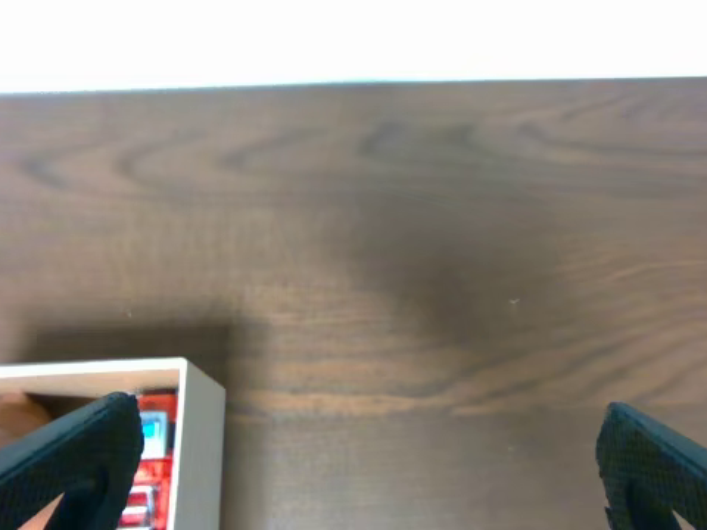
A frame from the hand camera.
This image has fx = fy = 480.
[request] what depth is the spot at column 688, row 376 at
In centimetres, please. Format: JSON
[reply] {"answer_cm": 37.8}
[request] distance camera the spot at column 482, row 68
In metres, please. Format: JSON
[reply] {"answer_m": 0.500}
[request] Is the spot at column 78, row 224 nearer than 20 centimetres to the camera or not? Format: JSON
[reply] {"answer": false}
